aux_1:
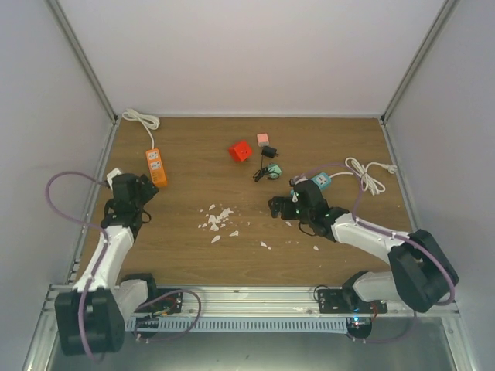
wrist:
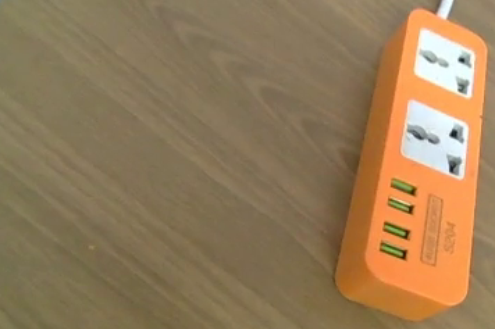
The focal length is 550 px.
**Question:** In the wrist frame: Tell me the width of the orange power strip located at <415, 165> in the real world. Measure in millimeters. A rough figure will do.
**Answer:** 55

